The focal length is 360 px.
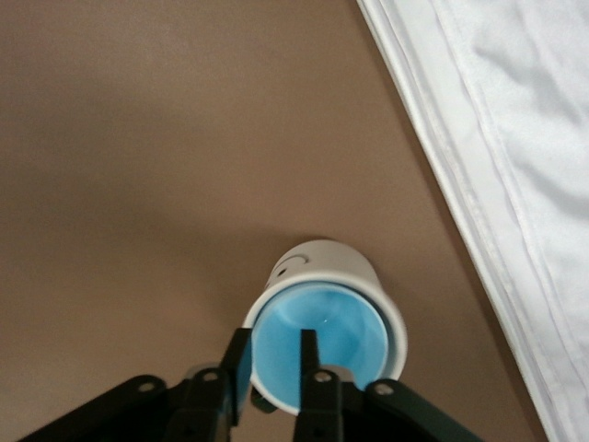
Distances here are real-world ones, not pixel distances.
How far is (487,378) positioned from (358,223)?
15.7 cm

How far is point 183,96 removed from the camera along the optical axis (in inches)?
9.58

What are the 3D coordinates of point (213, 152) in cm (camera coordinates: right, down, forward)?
(-5.9, -5.1, 25.1)

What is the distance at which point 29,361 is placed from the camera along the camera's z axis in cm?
28.6

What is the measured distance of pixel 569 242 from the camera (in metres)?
0.246

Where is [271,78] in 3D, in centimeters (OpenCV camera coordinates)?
(-1.7, -9.7, 23.6)

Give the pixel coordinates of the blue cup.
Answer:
(322, 337)

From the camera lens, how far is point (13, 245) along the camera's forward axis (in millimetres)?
269

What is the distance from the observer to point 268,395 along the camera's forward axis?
181 millimetres

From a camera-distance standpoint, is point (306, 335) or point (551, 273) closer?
point (306, 335)

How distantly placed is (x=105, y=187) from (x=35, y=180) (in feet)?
0.168

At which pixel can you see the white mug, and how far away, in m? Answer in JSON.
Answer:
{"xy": [326, 263], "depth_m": 0.192}

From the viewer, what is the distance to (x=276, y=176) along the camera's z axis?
25.0cm

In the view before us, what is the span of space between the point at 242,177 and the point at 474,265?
0.177 meters

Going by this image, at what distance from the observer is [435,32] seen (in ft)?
0.715

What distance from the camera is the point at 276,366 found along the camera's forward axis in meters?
0.188

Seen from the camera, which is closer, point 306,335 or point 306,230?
point 306,335

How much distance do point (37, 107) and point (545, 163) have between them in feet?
1.133
